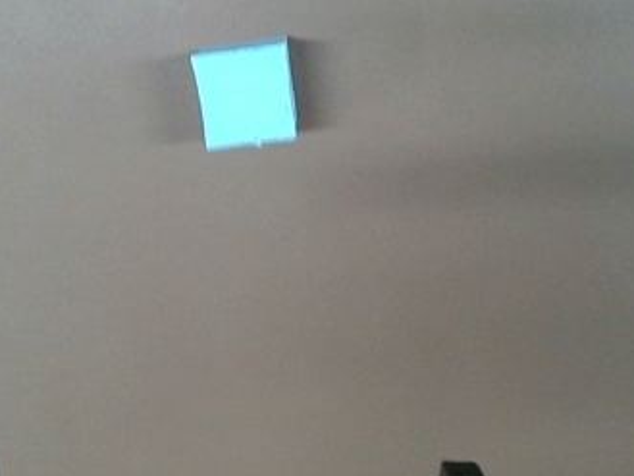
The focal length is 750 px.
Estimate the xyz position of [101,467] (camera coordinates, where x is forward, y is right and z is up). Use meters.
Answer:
(0.609, -0.179, -0.189)

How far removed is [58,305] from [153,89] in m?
0.18

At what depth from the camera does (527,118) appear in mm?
523

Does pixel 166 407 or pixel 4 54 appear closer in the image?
pixel 4 54

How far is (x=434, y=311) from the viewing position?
56.8 centimetres

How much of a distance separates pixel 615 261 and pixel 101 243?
0.38 m

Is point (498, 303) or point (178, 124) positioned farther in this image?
point (498, 303)

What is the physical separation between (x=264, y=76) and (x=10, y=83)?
0.18 metres

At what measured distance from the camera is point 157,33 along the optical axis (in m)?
0.50

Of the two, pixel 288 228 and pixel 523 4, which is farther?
pixel 288 228

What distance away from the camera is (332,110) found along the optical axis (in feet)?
1.71

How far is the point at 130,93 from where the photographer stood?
20.19 inches

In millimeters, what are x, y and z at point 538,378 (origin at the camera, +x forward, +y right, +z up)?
(587, 169, -108)

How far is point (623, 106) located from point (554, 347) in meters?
0.18

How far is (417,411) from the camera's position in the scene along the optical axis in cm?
59.5

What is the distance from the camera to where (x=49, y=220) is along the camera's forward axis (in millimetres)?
541

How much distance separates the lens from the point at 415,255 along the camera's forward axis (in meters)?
0.55

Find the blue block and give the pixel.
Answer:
(245,93)
